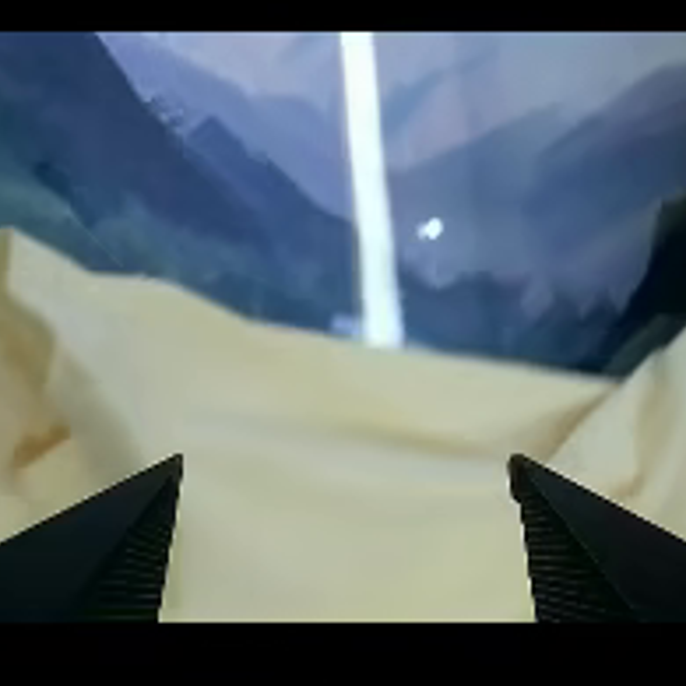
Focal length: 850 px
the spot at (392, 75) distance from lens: 488 mm
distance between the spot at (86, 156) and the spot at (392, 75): 213 mm
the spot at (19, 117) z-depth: 326 mm
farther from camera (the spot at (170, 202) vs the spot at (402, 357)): The spot at (402, 357)
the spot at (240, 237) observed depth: 386 mm
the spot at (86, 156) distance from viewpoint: 341 mm
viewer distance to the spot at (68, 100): 342 mm
